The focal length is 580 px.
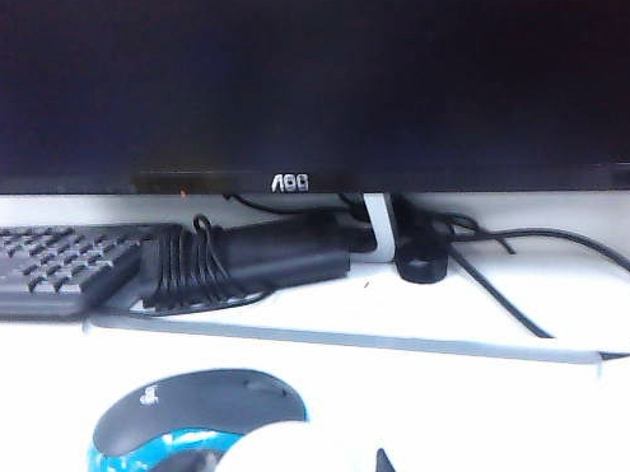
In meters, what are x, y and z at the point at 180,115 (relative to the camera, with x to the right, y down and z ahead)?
(-0.081, -0.073, 0.354)

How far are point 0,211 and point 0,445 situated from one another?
305 millimetres

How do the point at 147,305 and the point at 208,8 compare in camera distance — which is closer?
the point at 208,8

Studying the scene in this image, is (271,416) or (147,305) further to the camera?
(147,305)

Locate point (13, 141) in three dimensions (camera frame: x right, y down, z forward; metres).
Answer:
(-0.198, -0.062, 0.396)

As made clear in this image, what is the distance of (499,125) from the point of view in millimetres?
305

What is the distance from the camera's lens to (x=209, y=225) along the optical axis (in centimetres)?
44.2

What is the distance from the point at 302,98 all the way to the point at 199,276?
0.486 ft

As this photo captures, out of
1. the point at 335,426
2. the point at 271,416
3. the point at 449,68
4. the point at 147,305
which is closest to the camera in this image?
the point at 271,416

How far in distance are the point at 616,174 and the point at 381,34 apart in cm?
14.5

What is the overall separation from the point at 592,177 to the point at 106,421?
26.7cm

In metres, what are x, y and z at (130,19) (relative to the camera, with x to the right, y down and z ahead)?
(-0.105, -0.123, 0.338)

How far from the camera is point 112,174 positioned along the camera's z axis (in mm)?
386

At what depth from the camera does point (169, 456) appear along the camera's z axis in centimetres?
23.9

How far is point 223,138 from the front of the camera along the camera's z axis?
35.3cm

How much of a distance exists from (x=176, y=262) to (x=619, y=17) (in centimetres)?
30.9

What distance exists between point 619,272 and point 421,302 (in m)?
0.140

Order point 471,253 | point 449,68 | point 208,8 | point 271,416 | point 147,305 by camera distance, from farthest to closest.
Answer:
point 471,253, point 147,305, point 208,8, point 449,68, point 271,416

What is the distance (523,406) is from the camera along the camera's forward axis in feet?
0.905

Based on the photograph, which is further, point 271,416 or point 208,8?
point 208,8

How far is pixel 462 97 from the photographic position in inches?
11.98

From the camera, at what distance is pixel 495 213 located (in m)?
0.432

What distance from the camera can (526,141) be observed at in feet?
0.999
